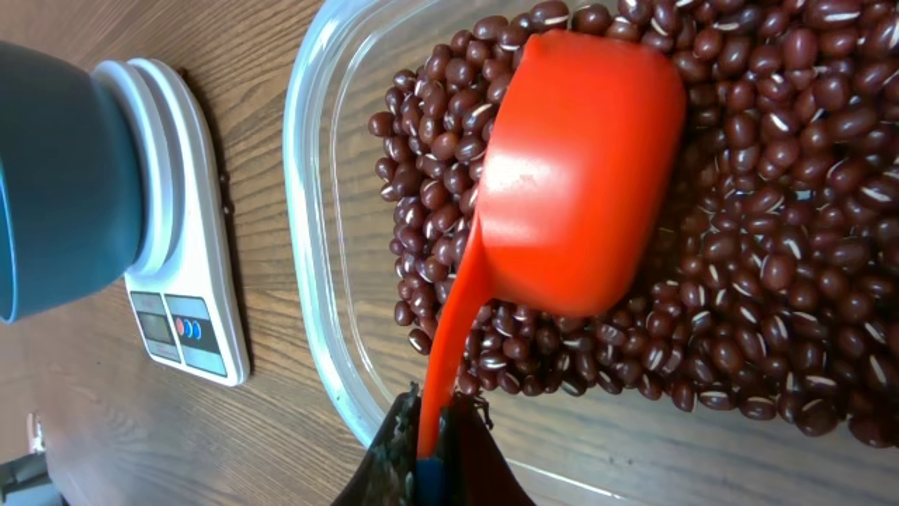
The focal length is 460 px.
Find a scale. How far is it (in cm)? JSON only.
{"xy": [183, 281], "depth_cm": 29.7}
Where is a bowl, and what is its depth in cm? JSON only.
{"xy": [56, 183], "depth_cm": 22.8}
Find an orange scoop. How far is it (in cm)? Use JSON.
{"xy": [583, 167], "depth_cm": 8.4}
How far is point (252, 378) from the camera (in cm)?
30.4
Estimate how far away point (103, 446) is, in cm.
57.6
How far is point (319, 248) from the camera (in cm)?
12.0
